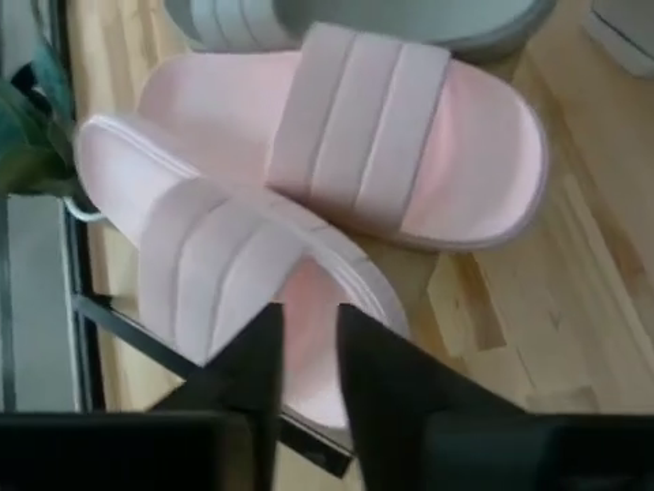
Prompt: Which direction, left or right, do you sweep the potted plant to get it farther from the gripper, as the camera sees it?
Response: left

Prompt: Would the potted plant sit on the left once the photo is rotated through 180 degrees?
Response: no

